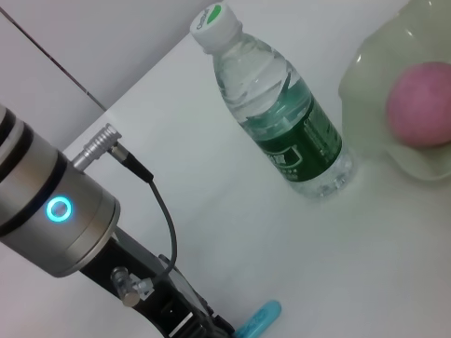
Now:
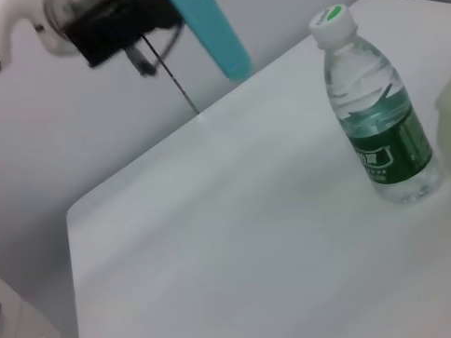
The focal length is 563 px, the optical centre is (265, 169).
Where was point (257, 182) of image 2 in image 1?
[172, 186]
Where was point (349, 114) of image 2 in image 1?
[247, 118]
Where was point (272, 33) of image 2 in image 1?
[172, 14]
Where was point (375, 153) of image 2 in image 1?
[282, 153]
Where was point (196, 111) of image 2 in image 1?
[102, 108]
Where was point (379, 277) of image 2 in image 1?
[303, 283]
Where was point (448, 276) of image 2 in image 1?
[369, 274]
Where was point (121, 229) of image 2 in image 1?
hidden
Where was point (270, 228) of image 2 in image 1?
[190, 237]
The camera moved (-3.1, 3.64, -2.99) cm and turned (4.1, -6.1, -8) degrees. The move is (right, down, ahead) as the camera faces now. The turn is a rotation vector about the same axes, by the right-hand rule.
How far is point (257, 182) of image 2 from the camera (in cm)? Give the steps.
In image 1: (172, 186)
Lens distortion: small
Without the rotation = (172, 186) rotated by (-4.1, 6.1, 8) degrees = (228, 217)
Shift in y = 217 − 182 = 35 px
Pixels from centre = 217 − 169 = 48 px
Depth = (focal length × move down − pixels from centre × move ahead) ÷ shift = (563 × 3.64 − 48 × (-2.99)) ÷ 35 = (2049.32 − (-143.52)) ÷ 35 = 2192.84 ÷ 35 = 62.7 cm
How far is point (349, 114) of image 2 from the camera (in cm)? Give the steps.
In image 1: (247, 118)
Lens distortion: small
Without the rotation = (247, 118) rotated by (-4.1, 6.1, 8) degrees = (311, 160)
Shift in y = 160 − 114 = 46 px
Pixels from centre = 160 − 169 = -9 px
Depth = (focal length × move down − pixels from centre × move ahead) ÷ shift = (563 × 3.64 − (-9) × (-2.99)) ÷ 46 = (2049.32 − 26.91) ÷ 46 = 2022.41 ÷ 46 = 44.0 cm
